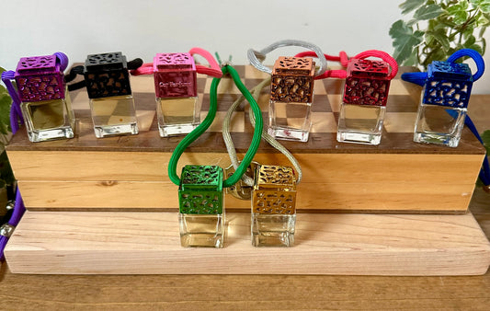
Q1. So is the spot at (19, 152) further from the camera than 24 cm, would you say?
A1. yes

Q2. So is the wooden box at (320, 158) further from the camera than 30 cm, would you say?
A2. yes

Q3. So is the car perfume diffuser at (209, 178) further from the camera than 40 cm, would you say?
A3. yes

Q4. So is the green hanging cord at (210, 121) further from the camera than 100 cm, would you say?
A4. no

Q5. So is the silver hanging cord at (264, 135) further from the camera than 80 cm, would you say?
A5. no

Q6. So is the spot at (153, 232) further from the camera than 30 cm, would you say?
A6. yes

